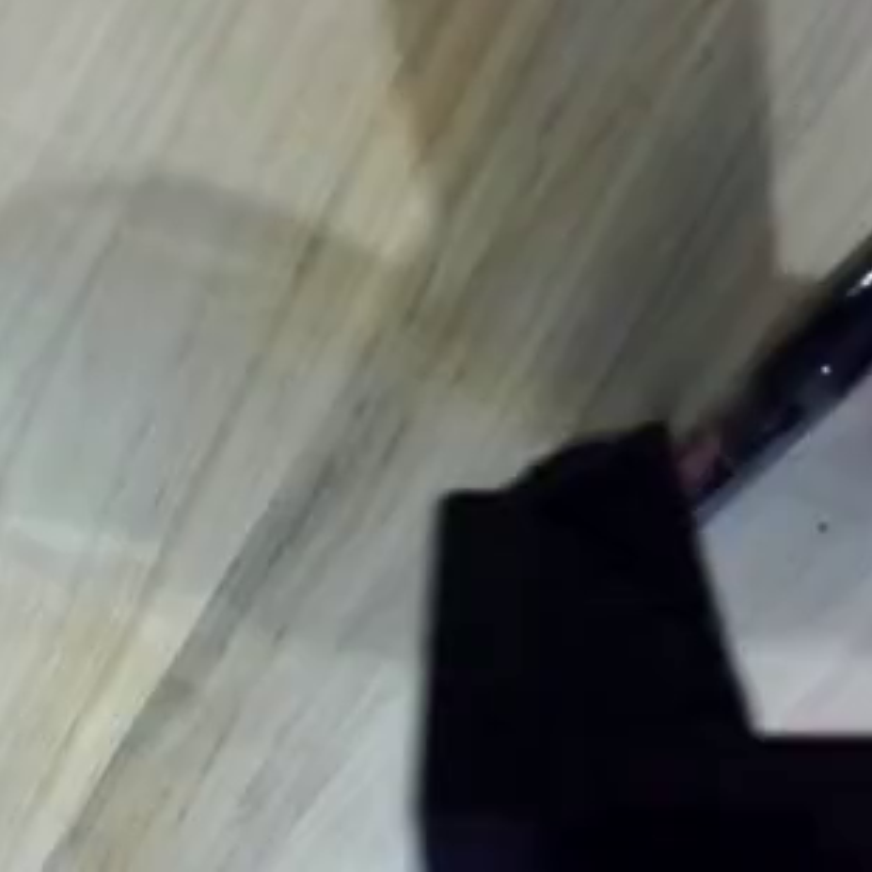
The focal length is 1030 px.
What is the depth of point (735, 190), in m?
0.184
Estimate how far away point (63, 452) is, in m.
0.187
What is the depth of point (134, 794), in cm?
22.8
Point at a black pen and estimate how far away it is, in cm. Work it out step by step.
Pixel: (845, 348)
Opposite edges: (808, 311), (871, 375)
Span in the image = sqrt((871 - 808)**2 + (375 - 311)**2) = 90 px
Physical span ~ 1.7 cm
Distance = focal length * physical span / span in the image = 1030 * 1.7 / 90 = 19.5 cm
